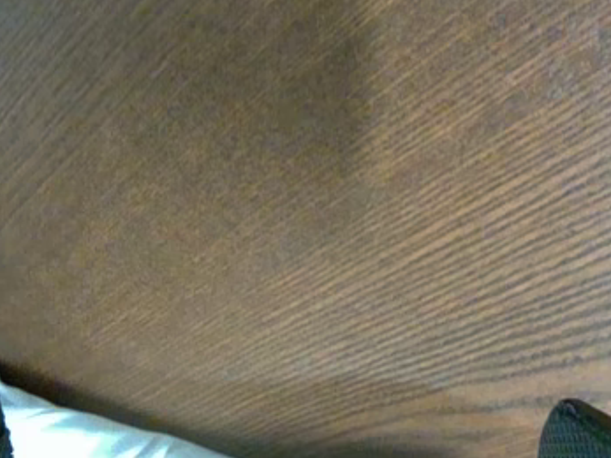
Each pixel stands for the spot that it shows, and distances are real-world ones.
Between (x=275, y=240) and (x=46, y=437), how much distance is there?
151mm

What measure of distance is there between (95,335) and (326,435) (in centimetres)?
11.2

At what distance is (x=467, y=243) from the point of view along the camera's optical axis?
0.180m

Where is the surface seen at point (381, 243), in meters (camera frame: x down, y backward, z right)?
(0.005, -0.191, 0.025)

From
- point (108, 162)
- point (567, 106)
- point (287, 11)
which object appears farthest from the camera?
point (108, 162)

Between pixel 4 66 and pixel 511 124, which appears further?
pixel 4 66

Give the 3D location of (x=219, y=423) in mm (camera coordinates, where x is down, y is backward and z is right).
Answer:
(82, -242, -37)

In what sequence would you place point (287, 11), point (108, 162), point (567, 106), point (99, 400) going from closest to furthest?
point (567, 106)
point (287, 11)
point (108, 162)
point (99, 400)

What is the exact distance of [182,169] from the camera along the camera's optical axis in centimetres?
21.2

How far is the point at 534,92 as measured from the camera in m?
0.161

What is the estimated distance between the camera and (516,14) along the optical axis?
0.514 ft

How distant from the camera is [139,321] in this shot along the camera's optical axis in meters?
0.242

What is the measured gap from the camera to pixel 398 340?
0.654 ft

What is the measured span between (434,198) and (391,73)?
1.60 inches

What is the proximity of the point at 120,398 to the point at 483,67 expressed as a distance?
208mm

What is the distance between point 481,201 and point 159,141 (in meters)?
0.116

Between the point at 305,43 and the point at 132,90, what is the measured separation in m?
0.071

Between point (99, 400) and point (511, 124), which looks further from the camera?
point (99, 400)

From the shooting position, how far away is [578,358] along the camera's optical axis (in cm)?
17.9

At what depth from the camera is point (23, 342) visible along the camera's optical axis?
0.277m

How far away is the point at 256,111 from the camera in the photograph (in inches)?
7.62

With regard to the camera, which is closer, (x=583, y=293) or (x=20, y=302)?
(x=583, y=293)

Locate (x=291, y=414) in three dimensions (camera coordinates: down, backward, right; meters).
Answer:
(0.073, -0.226, -0.006)
